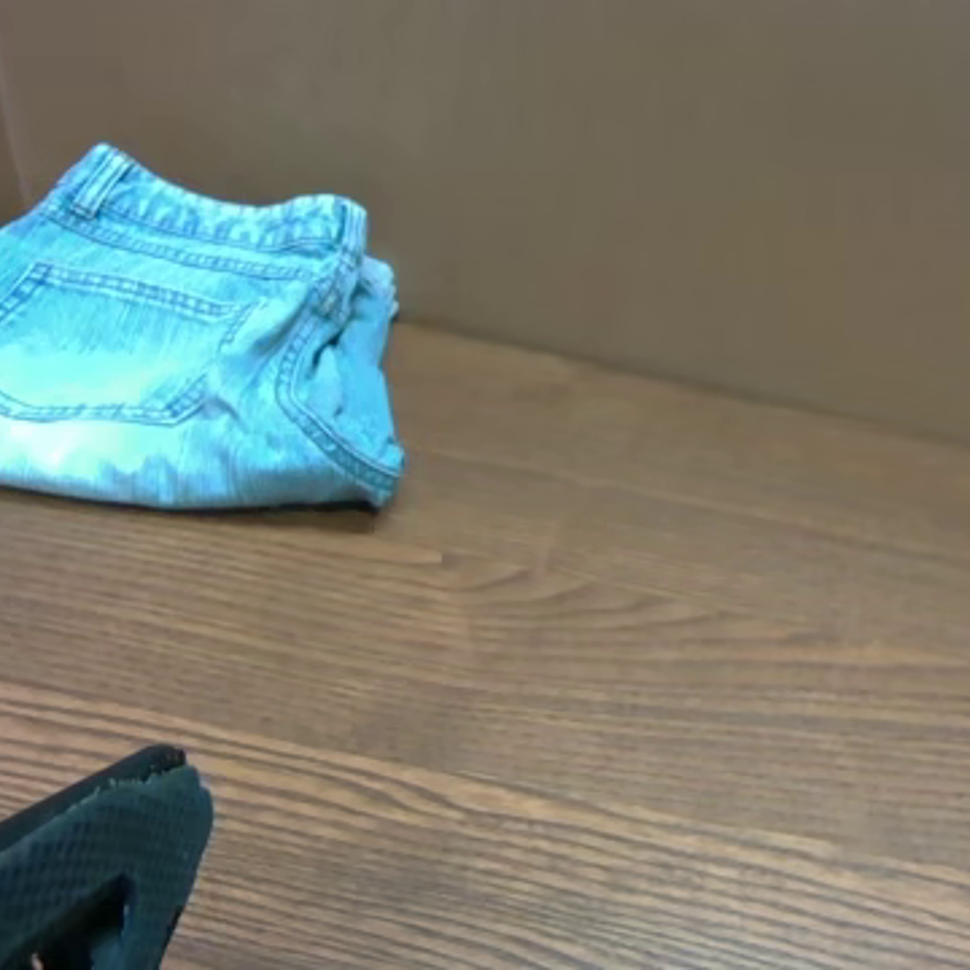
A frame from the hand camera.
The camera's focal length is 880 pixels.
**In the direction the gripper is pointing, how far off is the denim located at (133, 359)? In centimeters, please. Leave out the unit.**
35.1

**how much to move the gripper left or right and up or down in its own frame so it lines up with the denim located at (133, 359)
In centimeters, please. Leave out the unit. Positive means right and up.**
(-24.5, -6.3)

